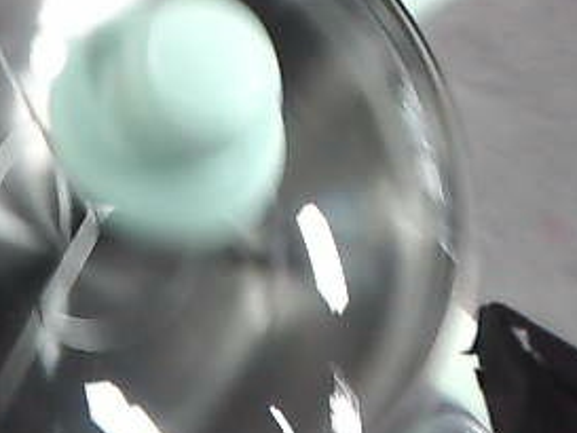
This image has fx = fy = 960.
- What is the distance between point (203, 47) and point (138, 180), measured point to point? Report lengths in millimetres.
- Close to 28 millimetres.
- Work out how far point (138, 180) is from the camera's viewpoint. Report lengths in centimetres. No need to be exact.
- Close to 18 centimetres.
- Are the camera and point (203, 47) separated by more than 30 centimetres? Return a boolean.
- false
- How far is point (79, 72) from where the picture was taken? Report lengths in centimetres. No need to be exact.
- Around 18 centimetres.
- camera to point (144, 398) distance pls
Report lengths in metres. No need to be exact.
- Close to 0.20 metres.
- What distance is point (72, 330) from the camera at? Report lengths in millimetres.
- About 198 millimetres.
